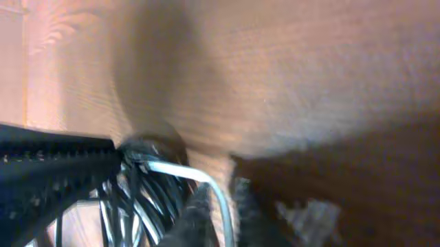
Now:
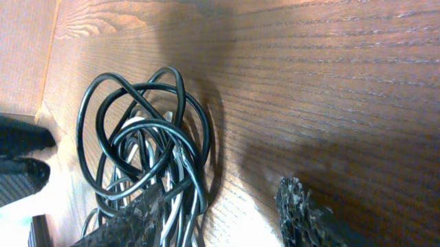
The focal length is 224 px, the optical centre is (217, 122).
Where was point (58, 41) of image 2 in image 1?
[31, 57]
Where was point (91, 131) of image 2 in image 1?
hidden
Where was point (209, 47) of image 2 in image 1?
[146, 20]
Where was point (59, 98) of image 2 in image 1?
[40, 112]
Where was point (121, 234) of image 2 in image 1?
on the gripper
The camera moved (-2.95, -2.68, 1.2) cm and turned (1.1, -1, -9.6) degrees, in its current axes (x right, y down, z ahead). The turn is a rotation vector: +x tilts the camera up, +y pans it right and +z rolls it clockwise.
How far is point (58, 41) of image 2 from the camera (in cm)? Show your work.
Same point in image 1: (31, 57)
Lens distortion: small
Corrected for the turn = (31, 57) rotated by (-1.1, 1, 9.6) degrees = (51, 33)
Shift in y = 33 - 41 = -8 px, too small to triangulate
Depth ≈ 60.8 cm
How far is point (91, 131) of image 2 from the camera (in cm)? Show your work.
Same point in image 1: hidden, so can't triangulate
Depth ≈ 30.5 cm
